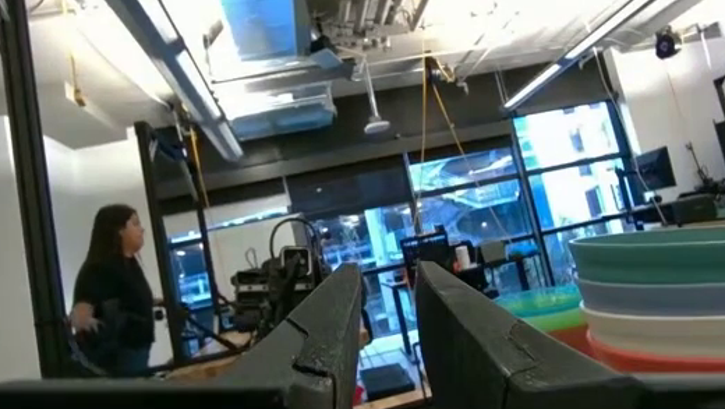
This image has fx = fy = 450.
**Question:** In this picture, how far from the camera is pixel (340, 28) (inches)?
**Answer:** Approx. 108.6 inches.

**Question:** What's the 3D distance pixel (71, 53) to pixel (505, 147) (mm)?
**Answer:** Approx. 3019 millimetres.

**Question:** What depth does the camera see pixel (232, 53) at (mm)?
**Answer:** Approx. 2710 millimetres.

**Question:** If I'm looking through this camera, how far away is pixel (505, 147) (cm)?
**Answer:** Approx. 371.1 centimetres.

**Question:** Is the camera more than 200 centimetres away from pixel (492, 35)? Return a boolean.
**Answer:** True

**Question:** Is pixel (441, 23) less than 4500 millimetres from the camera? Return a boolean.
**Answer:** True

